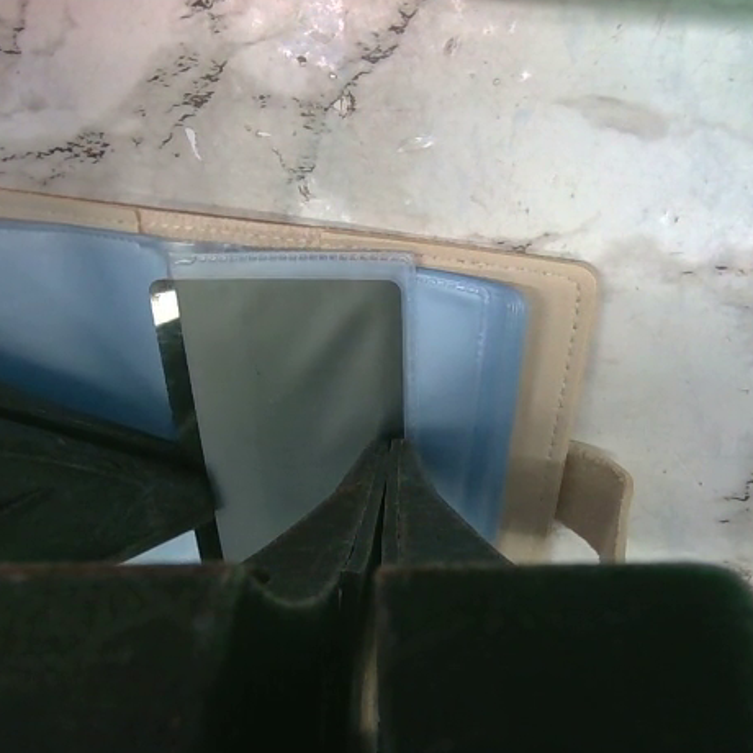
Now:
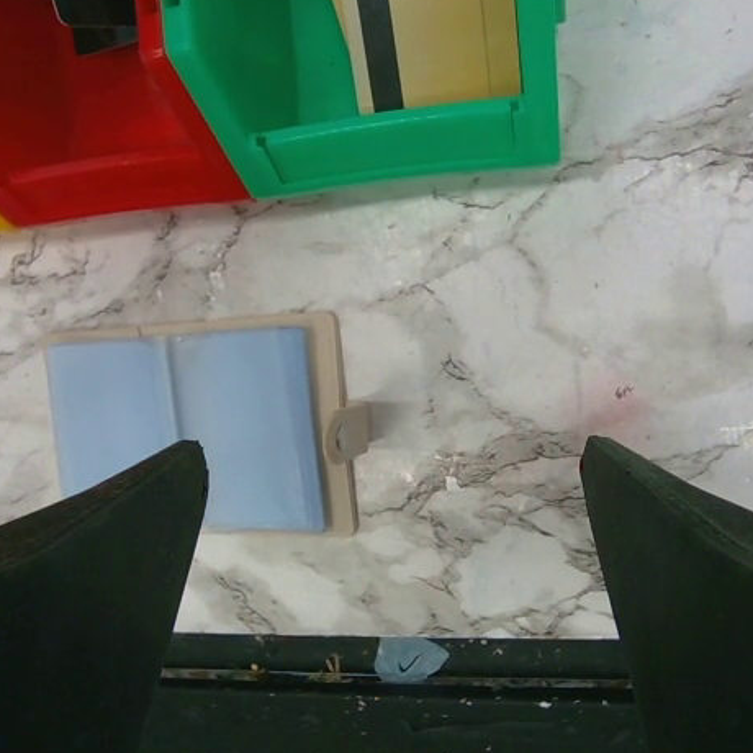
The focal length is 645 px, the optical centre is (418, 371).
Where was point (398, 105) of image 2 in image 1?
out of view
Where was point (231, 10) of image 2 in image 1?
out of view
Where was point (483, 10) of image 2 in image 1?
out of view
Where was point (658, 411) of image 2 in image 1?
out of view
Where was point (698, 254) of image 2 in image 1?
out of view
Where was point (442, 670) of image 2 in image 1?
out of view
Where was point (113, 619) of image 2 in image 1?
on the gripper
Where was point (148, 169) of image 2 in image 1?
out of view
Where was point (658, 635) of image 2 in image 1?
on the gripper
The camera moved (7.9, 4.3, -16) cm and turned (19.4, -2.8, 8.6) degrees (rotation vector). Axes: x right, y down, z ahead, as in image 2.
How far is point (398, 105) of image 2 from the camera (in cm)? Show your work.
Same point in image 1: out of view, so can't triangulate
Estimated depth ≈ 25.9 cm
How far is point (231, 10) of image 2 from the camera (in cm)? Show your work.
Same point in image 1: out of view, so can't triangulate
Estimated depth ≈ 22.4 cm
